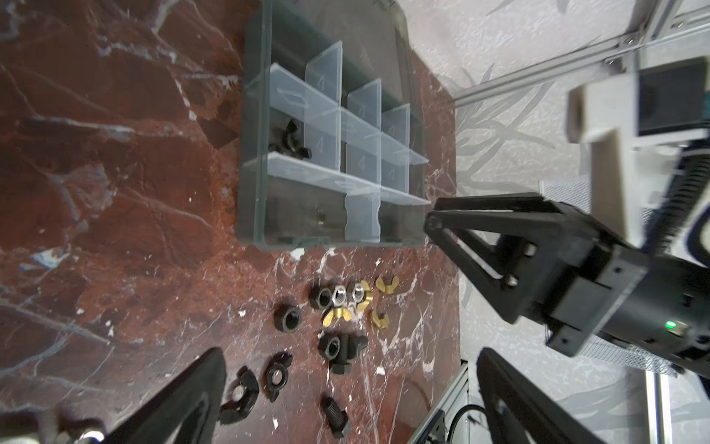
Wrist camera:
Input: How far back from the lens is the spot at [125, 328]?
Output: 16.3 centimeters
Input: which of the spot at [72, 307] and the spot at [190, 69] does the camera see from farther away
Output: the spot at [190, 69]
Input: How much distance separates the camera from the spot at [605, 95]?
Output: 13.1 centimeters
